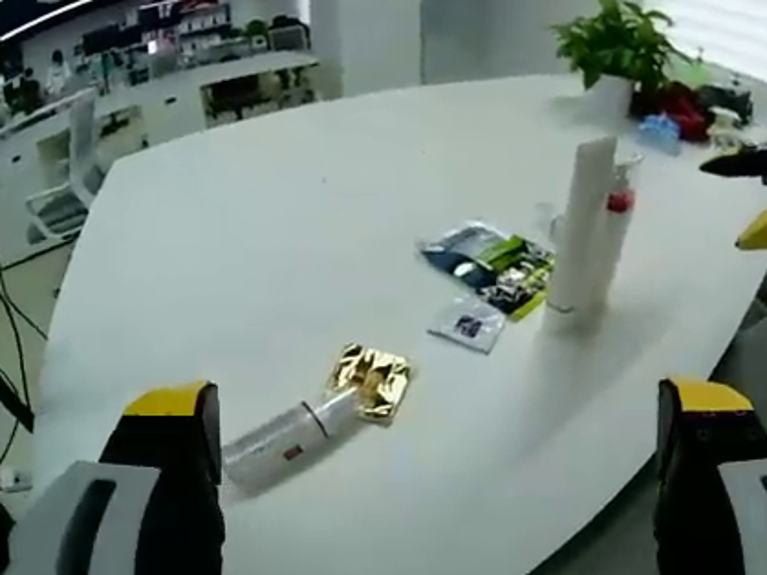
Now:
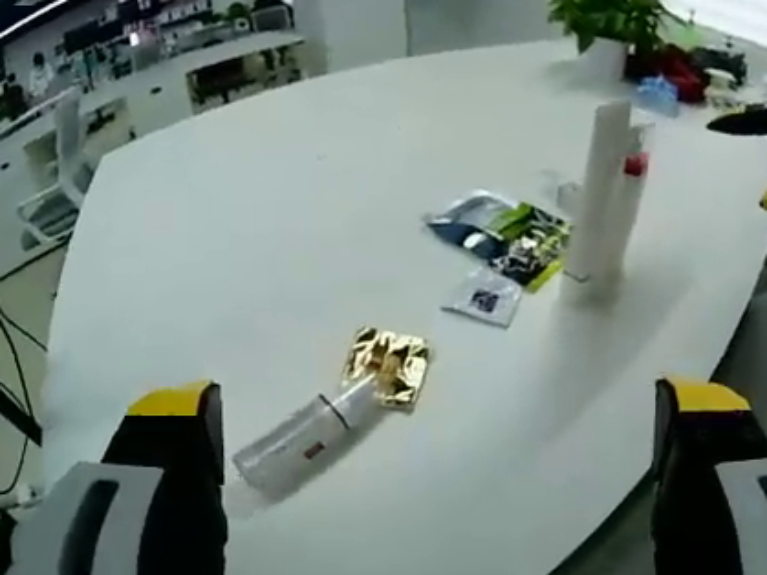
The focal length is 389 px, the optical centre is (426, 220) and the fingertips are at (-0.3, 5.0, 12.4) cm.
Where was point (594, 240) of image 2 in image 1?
[576, 273]
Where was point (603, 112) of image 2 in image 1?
[585, 149]
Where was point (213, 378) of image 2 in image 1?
[209, 378]
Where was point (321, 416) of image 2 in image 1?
[302, 422]
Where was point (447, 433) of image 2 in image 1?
[429, 447]
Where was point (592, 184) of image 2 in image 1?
[574, 218]
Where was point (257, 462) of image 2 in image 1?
[238, 459]
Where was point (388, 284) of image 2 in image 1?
[380, 306]
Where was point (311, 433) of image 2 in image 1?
[291, 437]
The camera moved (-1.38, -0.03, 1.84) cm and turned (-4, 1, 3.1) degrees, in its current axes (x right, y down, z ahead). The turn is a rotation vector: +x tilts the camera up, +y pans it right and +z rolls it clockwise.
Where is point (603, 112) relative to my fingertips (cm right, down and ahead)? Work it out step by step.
Same point in image 1: (585, 149)
Lens distortion: too large to triangulate
Depth by eye ≈ 22.8 cm
Right of the camera ≈ 11.5 cm
Down from the camera ≈ -7.0 cm
From the fingertips = (right, down, depth) − fingertips = (11.5, -7.0, 22.8) − (-0.3, 5.0, 12.4) = (11.8, -12.0, 10.4) cm
Between the fingers? no
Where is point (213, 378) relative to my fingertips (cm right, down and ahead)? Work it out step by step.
Same point in image 1: (209, 378)
Lens distortion: too large to triangulate
Depth by eye ≈ 28.1 cm
Right of the camera ≈ -18.6 cm
Down from the camera ≈ 13.7 cm
From the fingertips = (right, down, depth) − fingertips = (-18.6, 13.7, 28.1) − (-0.3, 5.0, 12.4) = (-18.3, 8.7, 15.7) cm
Between the fingers? no
